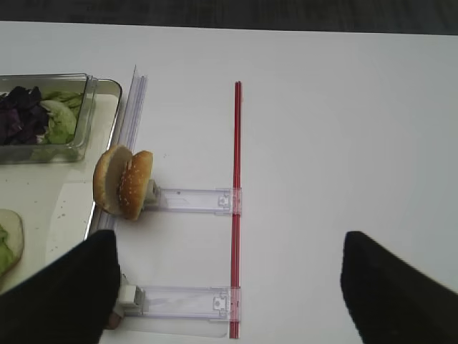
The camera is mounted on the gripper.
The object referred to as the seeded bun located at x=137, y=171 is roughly 0.082 meters long.
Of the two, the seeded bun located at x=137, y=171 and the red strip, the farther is the red strip.
